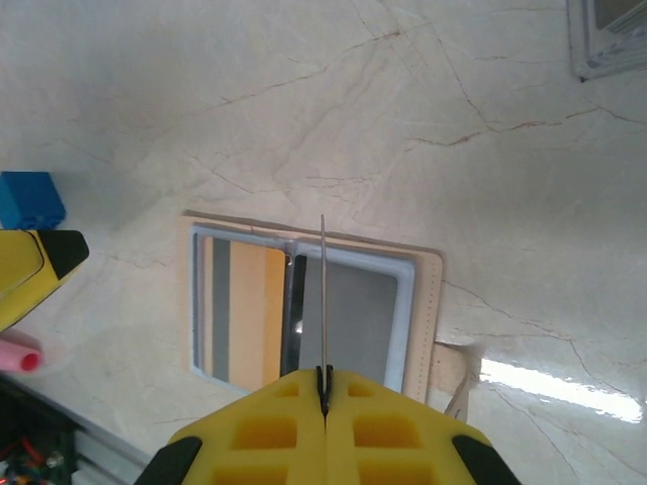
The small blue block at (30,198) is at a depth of 29 cm.
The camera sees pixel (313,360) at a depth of 20 cm.
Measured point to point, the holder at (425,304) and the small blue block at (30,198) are 29 cm apart.
